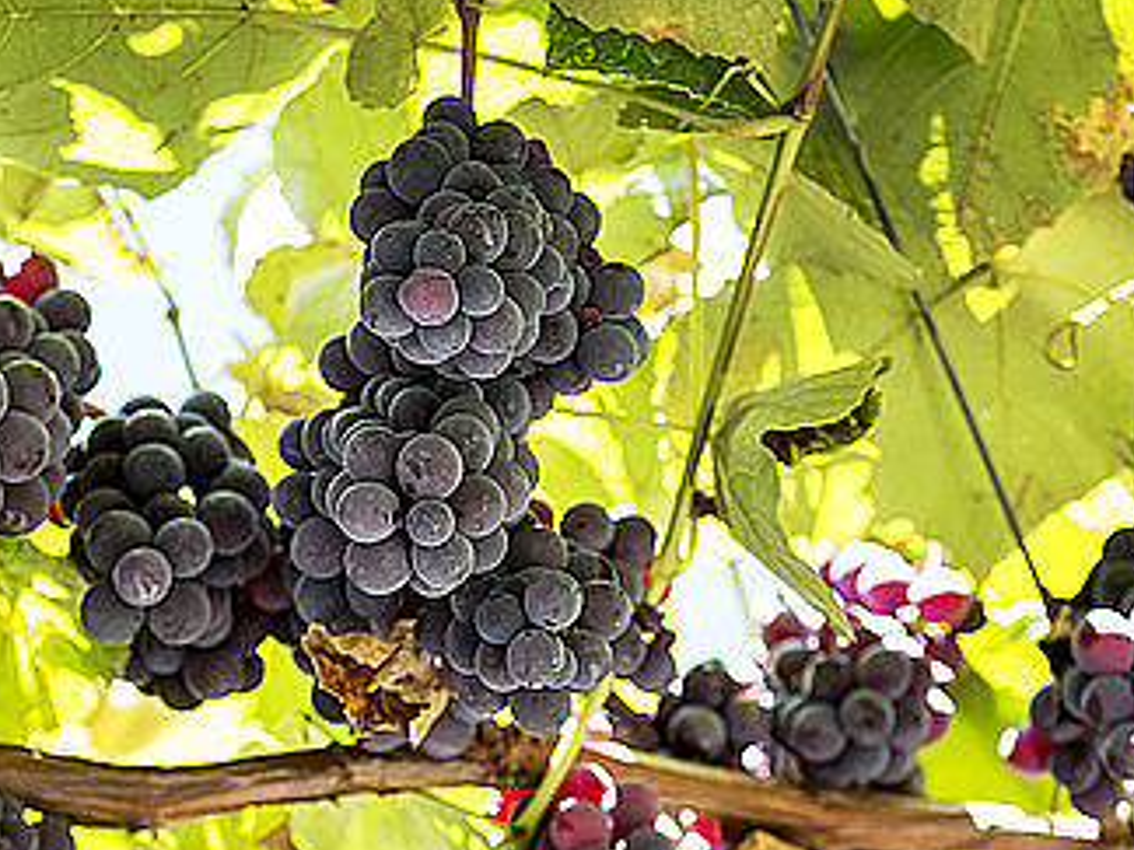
[request] Find the depth of the green grape leaf at (782,445). Roughly is fine. Tell me briefly.
[reply] Approximately 93 cm.
